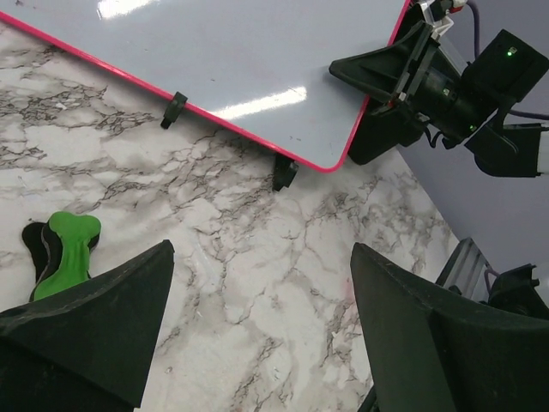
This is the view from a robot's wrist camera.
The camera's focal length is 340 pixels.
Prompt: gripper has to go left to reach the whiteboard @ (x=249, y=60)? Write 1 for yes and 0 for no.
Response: 1

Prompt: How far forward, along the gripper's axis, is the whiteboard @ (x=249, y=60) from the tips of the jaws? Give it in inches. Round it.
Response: 11

